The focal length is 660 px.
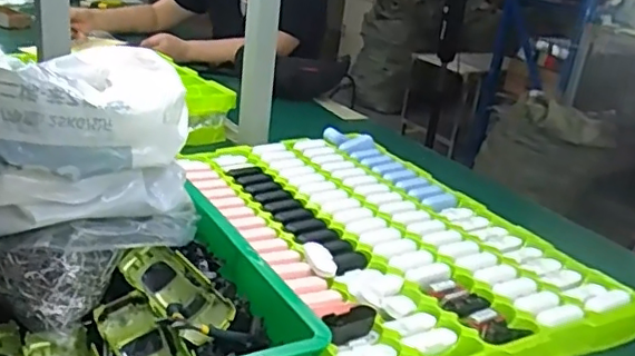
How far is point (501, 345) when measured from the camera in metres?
0.663

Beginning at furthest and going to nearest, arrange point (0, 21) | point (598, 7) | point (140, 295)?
point (598, 7) > point (0, 21) > point (140, 295)

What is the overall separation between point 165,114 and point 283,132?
57.8cm

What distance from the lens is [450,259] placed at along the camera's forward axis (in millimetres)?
816

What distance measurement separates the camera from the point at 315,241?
0.813 meters

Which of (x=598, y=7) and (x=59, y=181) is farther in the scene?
(x=598, y=7)

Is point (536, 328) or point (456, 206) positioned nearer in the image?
point (536, 328)

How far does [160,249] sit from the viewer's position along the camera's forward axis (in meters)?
0.658

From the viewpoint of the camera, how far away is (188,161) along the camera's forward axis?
1.025 metres

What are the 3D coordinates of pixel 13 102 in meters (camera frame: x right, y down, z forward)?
(-0.241, -0.060, 0.502)

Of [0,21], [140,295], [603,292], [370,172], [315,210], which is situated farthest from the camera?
[0,21]

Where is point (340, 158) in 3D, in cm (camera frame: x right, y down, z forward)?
(3.6, -3.2, 108.2)

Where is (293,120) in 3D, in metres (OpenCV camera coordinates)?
(-0.049, -0.114, 1.317)

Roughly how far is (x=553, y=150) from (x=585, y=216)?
0.842 ft

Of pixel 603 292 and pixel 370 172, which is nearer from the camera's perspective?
pixel 603 292

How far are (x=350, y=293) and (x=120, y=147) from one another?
30.0cm

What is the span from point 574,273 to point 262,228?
38.4 centimetres

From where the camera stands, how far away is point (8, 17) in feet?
6.043

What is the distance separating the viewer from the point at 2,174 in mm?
514

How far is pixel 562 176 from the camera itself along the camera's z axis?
245.9 centimetres

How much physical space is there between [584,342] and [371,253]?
24.9cm

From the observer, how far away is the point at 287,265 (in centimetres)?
76.2

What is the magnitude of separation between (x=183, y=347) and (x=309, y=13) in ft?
4.648
